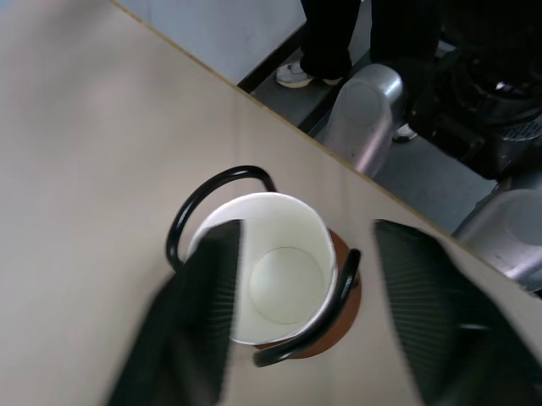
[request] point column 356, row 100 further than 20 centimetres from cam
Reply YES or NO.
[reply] YES.
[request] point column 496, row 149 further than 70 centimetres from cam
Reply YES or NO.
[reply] NO.
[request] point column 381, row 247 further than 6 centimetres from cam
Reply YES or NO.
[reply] YES.
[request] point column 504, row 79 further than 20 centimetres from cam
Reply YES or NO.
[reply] YES.
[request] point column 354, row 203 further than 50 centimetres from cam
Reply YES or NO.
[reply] NO.
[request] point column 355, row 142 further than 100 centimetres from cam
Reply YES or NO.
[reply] NO.
